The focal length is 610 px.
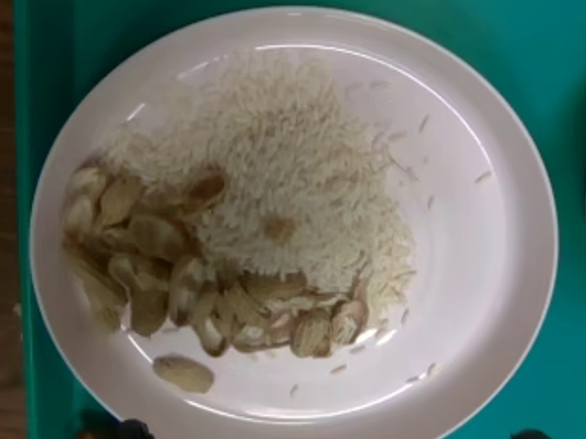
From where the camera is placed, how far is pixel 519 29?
20.6 cm

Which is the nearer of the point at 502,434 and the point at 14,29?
the point at 14,29

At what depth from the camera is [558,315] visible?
0.814 ft

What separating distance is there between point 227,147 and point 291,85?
31 millimetres

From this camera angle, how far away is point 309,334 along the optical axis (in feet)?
0.751

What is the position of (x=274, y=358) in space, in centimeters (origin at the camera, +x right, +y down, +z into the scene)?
(-0.7, 5.8, 25.2)

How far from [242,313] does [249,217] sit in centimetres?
3.5

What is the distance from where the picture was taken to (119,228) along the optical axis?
8.61 inches

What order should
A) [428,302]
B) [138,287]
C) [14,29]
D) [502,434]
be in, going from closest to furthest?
[14,29], [138,287], [428,302], [502,434]

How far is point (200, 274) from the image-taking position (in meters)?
0.218

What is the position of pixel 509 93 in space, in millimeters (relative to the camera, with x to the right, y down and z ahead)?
(77, -45, 214)

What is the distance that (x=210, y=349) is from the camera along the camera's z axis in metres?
0.241

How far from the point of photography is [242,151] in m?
0.212

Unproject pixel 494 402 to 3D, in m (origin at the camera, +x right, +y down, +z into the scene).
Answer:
(0.090, 0.082, 0.266)

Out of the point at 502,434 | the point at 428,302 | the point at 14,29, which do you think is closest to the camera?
the point at 14,29

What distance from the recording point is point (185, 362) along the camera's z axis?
25.2 centimetres

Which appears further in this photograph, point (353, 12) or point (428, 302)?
point (428, 302)

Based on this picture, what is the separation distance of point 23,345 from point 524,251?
0.194 m

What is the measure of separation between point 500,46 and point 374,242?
3.21 inches

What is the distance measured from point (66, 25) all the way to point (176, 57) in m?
0.038

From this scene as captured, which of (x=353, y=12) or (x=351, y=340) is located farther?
(x=351, y=340)

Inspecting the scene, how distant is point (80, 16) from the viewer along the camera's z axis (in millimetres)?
206

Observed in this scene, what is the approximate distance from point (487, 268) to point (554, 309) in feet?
0.135
